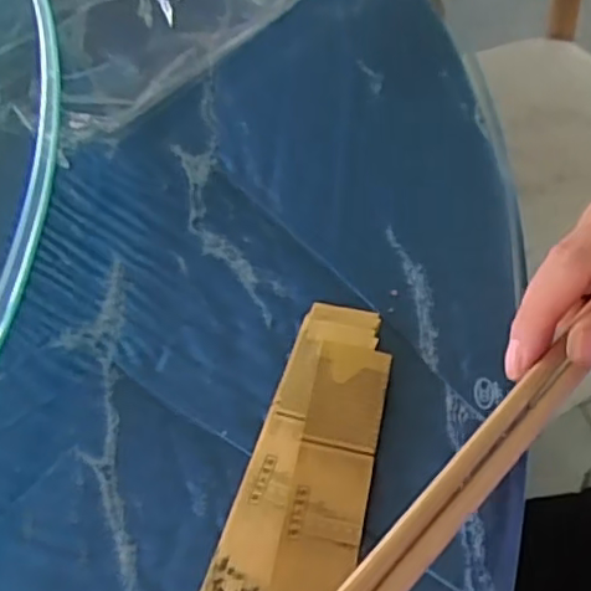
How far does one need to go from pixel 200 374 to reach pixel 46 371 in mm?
71

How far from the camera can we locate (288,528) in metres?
0.279

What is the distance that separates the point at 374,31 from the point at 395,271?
18.6 cm

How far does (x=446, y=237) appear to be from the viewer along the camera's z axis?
37.1cm

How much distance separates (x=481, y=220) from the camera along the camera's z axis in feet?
1.242

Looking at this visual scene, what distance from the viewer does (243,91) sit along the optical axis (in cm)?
44.9

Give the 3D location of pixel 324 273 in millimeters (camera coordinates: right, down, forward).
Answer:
(15, -10, 364)

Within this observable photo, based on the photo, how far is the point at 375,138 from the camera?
0.412 m

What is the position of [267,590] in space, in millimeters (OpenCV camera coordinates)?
(-9, 106, 268)

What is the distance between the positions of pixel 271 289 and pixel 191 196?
0.077m

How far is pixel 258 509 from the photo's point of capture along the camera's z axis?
0.288 metres

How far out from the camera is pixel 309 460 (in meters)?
0.293

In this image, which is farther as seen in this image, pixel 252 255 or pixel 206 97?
pixel 206 97

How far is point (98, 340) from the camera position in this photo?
36.3 cm

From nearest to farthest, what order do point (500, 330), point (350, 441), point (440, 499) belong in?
point (440, 499)
point (350, 441)
point (500, 330)

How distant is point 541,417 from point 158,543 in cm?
16.2

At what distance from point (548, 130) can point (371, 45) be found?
45.9cm

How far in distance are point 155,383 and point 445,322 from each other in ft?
0.433

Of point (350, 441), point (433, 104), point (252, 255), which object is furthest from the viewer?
point (433, 104)

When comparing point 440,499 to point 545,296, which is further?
point 545,296

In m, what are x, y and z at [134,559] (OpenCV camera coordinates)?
(-0.061, 0.103, 0.299)

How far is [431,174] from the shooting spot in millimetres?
394
